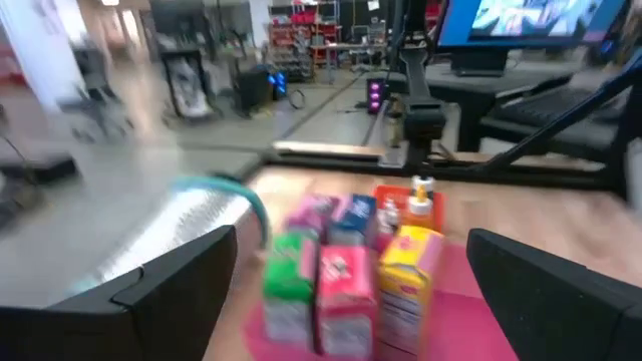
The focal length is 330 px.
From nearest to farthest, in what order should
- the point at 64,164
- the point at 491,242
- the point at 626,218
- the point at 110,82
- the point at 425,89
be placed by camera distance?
the point at 491,242, the point at 626,218, the point at 425,89, the point at 64,164, the point at 110,82

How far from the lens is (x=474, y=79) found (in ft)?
3.170

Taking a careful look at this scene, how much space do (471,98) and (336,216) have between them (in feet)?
2.420

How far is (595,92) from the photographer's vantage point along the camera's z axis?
1.859 ft

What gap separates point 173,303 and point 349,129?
3.820 meters

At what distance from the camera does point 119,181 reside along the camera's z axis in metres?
2.861

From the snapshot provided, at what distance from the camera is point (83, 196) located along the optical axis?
8.616ft

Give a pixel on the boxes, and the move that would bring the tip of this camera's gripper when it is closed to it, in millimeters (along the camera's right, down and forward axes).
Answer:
(341, 286), offset (4, 60, 141)

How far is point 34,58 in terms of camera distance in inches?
145.00

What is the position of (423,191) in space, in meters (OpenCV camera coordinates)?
(0.133, 0.010, 0.431)

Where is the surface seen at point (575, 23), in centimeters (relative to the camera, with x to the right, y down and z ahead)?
(79.5, -50.6, 101.6)

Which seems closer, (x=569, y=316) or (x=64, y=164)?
(x=569, y=316)

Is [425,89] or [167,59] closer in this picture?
[425,89]

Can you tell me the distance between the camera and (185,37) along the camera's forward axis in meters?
3.999

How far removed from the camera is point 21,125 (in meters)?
3.800

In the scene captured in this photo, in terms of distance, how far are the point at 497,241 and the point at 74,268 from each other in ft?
7.600

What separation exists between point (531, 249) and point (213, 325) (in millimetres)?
90

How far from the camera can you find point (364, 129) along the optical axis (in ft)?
12.388
